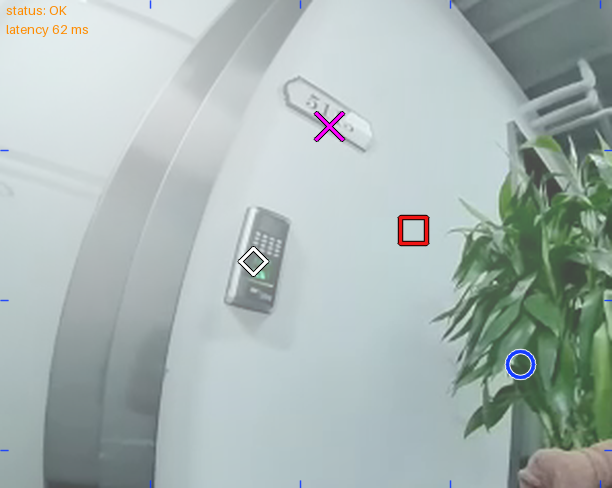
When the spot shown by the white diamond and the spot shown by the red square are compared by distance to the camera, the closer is the spot shown by the white diamond.
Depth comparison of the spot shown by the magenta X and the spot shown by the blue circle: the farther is the spot shown by the magenta X.
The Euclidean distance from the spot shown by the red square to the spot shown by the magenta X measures 13.9 inches.
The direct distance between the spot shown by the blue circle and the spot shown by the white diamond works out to 24.3 inches.
